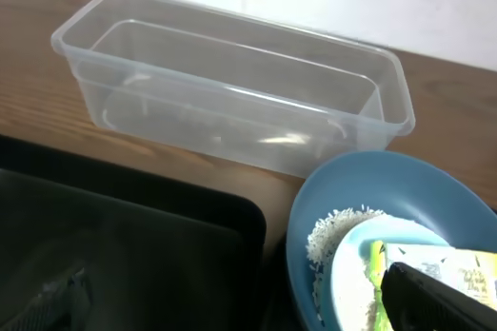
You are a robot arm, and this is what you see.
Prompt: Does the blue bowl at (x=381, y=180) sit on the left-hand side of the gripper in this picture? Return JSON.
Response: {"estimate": false}

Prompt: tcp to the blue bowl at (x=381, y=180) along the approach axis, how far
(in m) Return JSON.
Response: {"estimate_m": 0.184}

